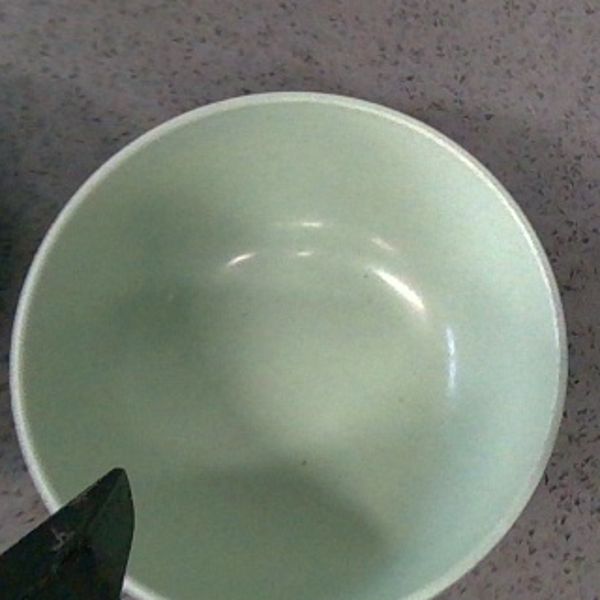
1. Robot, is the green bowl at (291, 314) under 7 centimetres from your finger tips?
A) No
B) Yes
A) No
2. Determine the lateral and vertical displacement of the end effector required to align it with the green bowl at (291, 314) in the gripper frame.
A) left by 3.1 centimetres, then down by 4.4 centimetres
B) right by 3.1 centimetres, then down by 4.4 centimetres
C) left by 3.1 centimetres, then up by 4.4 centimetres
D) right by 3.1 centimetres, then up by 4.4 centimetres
A) left by 3.1 centimetres, then down by 4.4 centimetres
